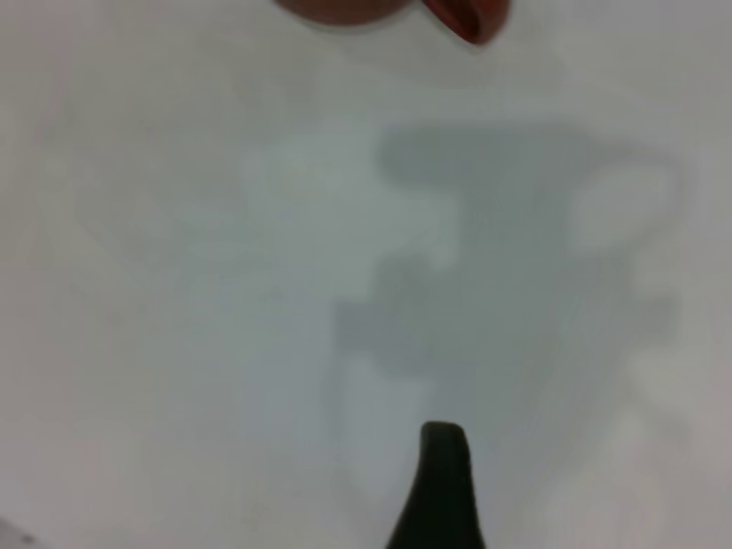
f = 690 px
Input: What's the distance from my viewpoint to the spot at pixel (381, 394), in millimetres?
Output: It's 351 mm away.
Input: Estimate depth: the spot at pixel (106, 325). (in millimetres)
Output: 345 mm, roughly.
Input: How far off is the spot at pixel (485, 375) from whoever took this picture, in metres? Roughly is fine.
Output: Somewhere near 0.35 m.
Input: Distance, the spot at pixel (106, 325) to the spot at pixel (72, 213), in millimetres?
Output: 57 mm or so.
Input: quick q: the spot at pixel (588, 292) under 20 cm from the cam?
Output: No.
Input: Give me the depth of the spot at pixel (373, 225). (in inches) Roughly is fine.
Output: The depth is 13 in.
